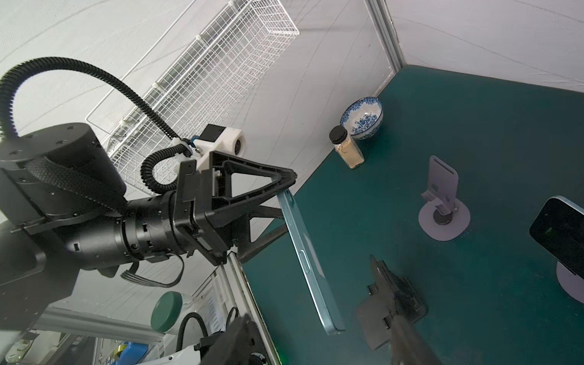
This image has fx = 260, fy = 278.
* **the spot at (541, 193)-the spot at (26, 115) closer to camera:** The spot at (541, 193).
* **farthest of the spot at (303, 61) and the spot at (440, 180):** The spot at (303, 61).
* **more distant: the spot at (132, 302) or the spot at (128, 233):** The spot at (132, 302).
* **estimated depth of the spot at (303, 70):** 0.66 metres.
